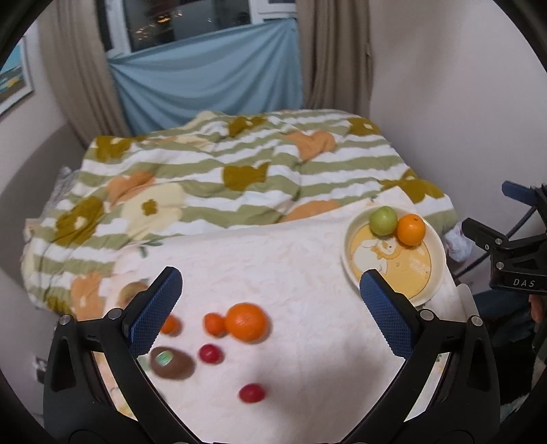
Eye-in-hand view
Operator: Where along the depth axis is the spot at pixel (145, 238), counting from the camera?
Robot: 24.9 inches
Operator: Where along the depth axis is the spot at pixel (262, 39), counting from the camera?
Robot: 40.4 inches
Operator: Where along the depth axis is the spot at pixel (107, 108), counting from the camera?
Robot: 37.5 inches
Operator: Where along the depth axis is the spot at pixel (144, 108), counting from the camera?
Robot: 47.0 inches
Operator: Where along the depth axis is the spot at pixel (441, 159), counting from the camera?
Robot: 26.8 inches
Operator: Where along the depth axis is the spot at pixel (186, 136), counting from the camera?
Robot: 38.1 inches
